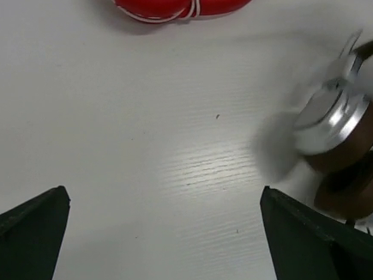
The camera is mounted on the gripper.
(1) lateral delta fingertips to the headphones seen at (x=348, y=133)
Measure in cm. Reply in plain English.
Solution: To line the gripper up with the headphones seen at (x=348, y=133), it needs to move 14.7 centimeters to the right.
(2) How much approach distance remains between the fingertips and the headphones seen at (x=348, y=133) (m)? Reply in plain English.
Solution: The forward offset of the headphones seen at (x=348, y=133) from the gripper's fingertips along the gripper's pointing direction is 0.108 meters.
